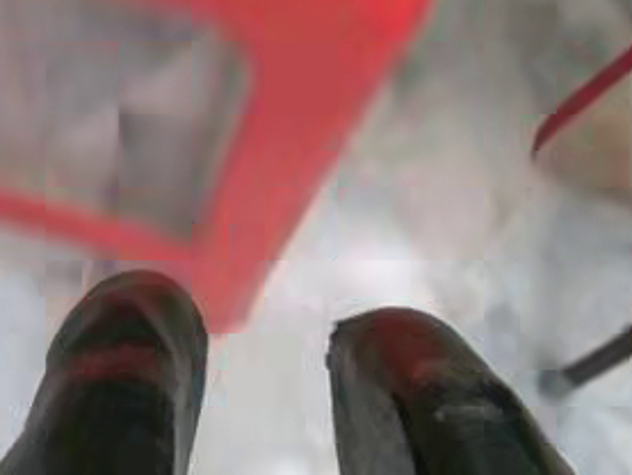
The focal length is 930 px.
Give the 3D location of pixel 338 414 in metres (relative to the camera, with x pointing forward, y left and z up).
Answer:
(0.100, -0.002, -0.019)

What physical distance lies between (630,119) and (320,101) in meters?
0.204

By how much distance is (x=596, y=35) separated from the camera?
3.229 ft

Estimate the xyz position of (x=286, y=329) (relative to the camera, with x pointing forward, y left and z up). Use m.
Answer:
(0.792, 0.028, -0.080)

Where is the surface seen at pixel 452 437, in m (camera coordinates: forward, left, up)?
(0.069, -0.010, -0.015)

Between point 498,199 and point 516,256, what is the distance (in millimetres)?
57

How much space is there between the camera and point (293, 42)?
389 millimetres

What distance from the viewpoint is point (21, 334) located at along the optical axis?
2.331 ft

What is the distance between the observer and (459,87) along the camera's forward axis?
3.018ft

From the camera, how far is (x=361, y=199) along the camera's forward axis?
2.804 ft

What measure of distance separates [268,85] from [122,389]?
0.363 m

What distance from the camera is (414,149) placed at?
88.6cm

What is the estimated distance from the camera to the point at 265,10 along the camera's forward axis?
37.1 cm

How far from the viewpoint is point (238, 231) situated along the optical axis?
0.598m

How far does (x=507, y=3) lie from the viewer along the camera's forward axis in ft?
3.155
